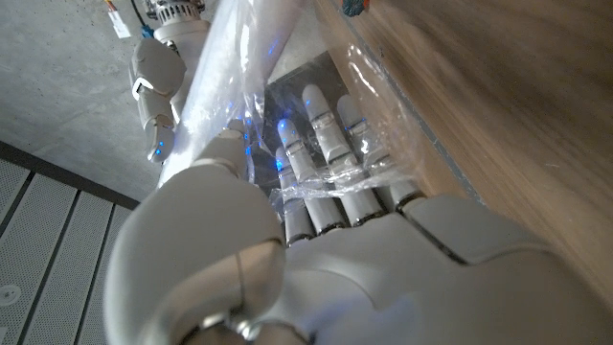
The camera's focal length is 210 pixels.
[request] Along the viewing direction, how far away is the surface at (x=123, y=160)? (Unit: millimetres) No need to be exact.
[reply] Approx. 1130 mm.
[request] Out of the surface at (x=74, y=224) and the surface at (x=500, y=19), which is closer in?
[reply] The surface at (x=500, y=19).
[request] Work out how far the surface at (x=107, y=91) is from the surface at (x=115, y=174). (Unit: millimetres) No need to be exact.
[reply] Approx. 521 mm.
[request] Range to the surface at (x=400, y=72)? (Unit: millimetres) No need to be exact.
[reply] Approx. 326 mm.
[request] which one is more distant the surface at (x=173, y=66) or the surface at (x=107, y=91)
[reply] The surface at (x=107, y=91).
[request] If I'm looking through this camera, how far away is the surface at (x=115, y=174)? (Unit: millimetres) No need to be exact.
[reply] Approx. 1192 mm.
